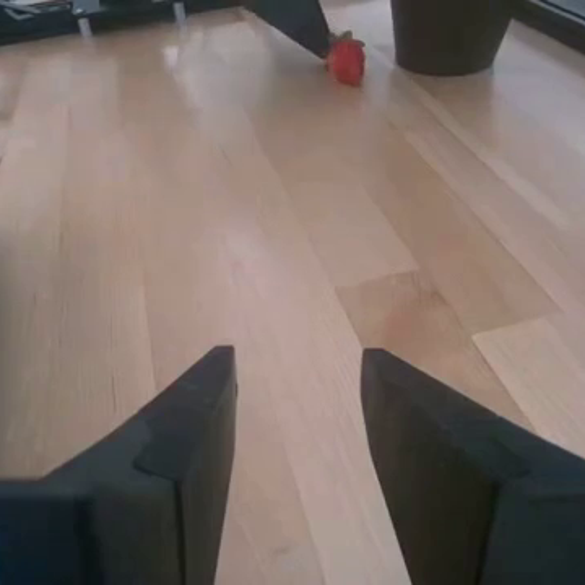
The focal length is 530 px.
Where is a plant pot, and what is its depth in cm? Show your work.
Location: (447, 33)
Endpoints: (395, 38), (501, 38)
Apparent size = 501 - 395 = 106 px
Real size ~ 8.1 cm
Depth = focal length * real size / apparent size = 530 * 8.1 / 106 = 40.5 cm
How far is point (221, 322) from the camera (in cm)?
25.3
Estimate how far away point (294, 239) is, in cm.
29.3
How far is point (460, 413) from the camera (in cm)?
7.6
